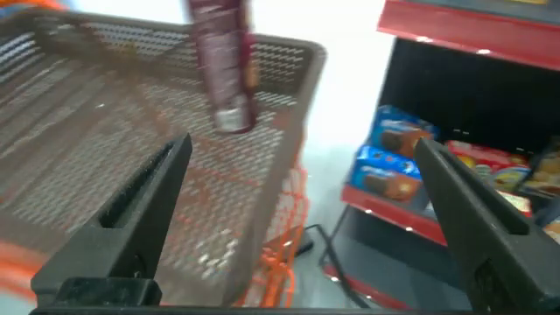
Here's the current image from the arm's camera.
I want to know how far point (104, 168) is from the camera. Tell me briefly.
15.3 inches.
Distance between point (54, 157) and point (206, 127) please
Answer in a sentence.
It's about 8.4 inches.
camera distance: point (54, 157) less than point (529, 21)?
nope
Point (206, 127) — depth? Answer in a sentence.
I'd estimate 16.6 inches.
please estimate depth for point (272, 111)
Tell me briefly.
Around 17.1 inches.
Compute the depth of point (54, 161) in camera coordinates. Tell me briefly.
Maybe 15.5 inches.
